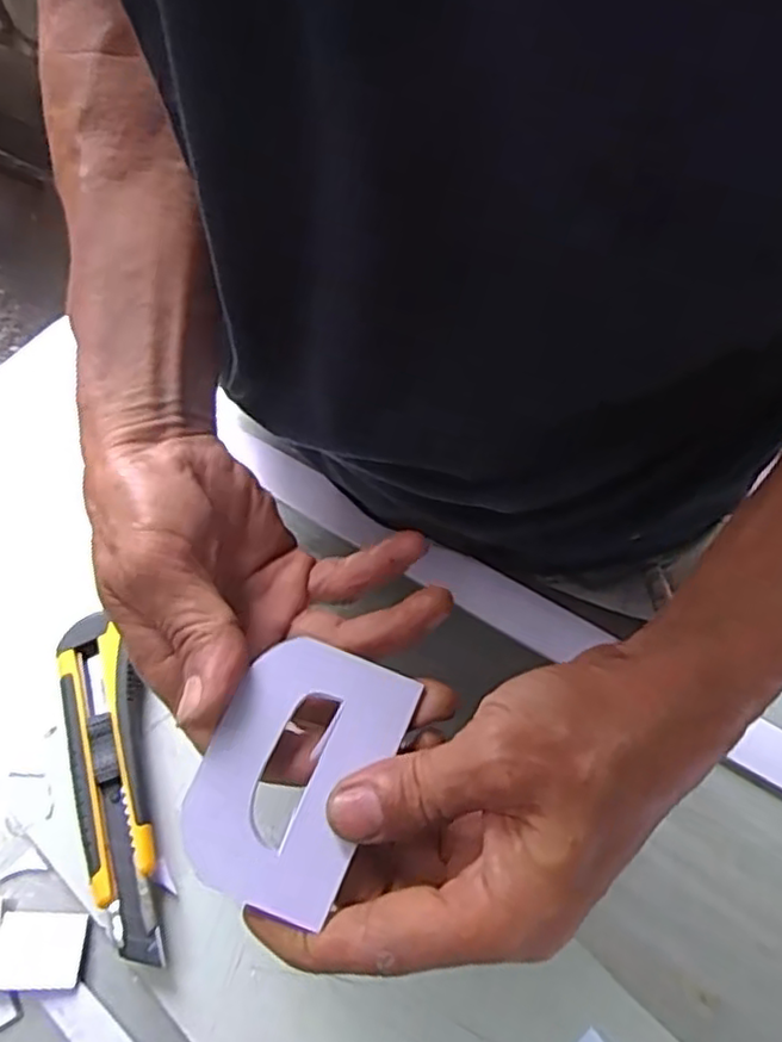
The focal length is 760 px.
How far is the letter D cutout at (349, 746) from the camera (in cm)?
24.8
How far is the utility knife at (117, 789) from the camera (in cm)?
36.1
